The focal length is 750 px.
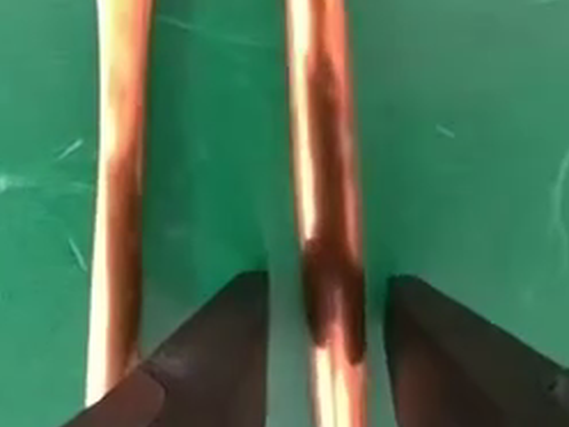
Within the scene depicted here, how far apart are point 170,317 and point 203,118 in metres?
0.03

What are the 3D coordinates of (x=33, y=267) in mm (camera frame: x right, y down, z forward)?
(-35, 7, 104)

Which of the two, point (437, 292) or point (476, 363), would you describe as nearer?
point (476, 363)

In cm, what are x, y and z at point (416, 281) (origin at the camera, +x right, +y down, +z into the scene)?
(1.8, 0.9, 10.3)

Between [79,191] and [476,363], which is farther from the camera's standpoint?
[79,191]

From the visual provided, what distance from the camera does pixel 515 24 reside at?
9.7cm

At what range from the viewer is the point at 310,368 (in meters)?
0.11

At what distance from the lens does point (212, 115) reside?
0.10 meters

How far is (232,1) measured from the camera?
0.311 feet

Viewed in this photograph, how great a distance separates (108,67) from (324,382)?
5.3 centimetres

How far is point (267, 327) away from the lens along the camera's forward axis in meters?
0.10

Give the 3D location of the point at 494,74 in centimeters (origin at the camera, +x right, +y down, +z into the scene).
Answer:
(2.8, -1.9, 9.9)

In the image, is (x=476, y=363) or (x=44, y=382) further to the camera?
(x=44, y=382)

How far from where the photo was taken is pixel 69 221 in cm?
10.2

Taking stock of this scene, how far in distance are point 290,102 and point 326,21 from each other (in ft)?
0.04

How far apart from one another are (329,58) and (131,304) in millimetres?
44

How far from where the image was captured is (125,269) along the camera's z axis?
0.10 m

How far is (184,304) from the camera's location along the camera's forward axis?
0.352 ft

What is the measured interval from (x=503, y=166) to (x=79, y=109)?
0.191ft

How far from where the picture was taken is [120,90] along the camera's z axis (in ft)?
0.32

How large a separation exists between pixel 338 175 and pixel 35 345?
5.0 cm
